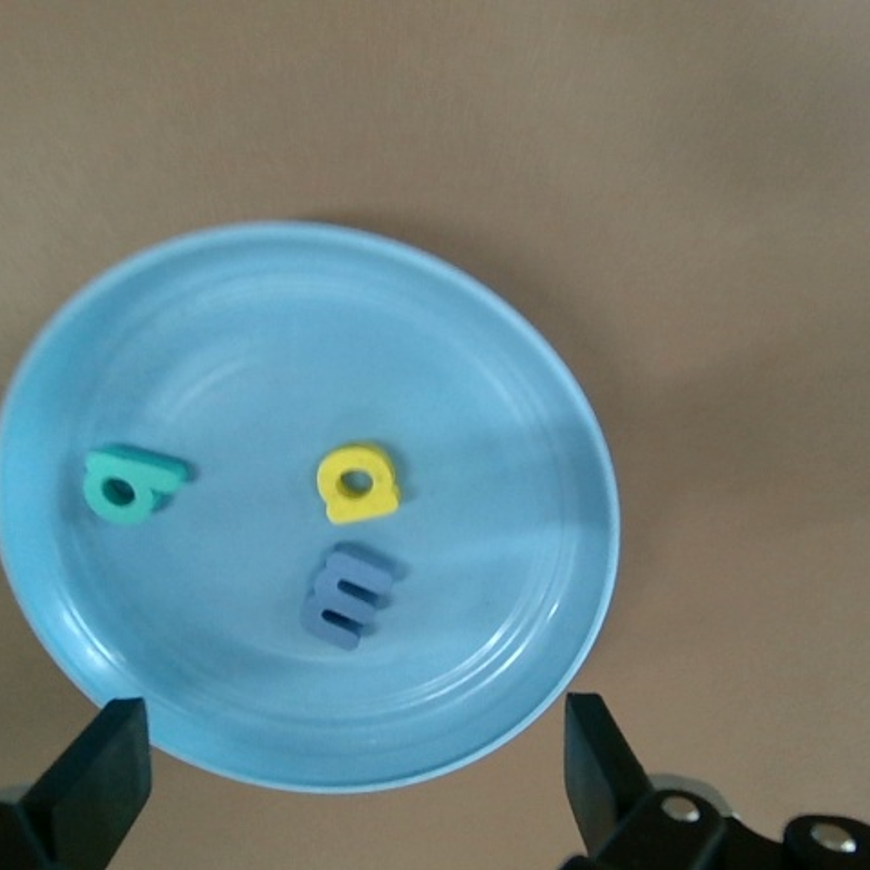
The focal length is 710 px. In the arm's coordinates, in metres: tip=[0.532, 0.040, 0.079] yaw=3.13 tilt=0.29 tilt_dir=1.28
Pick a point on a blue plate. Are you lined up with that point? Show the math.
Blue plate: pixel (240, 352)
Where the gripper would land: (392, 541)
Offset right in the image ≈ -0.047 m
Offset up in the image ≈ 0.065 m
Image right, in the arm's axes = (cos(yaw), sin(yaw)) = (cos(3.13), sin(3.13)) = (-1.000, 0.012)
Image up, in the arm's axes = (-sin(yaw), cos(yaw)) = (-0.012, -1.000)
Move = offset right * image right + offset up * image up = -0.047 * (-1.000, 0.012) + 0.065 * (-0.012, -1.000) = (0.046, -0.066) m
New position = tip + move = (0.532, 0.040) + (0.046, -0.066) = (0.578, -0.026) m
Length of the move = sqrt(0.046^2 + (-0.066)^2) = 0.080 m
Lined up (within 0.02 m)? 0.080 >= 0.02, so no
